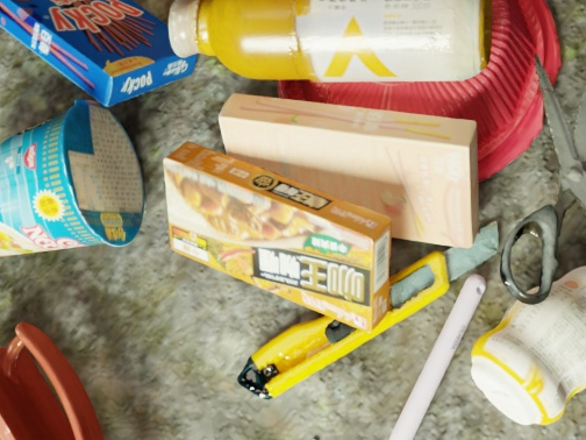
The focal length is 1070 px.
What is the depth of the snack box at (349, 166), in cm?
66.0
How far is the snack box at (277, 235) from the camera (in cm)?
65.6
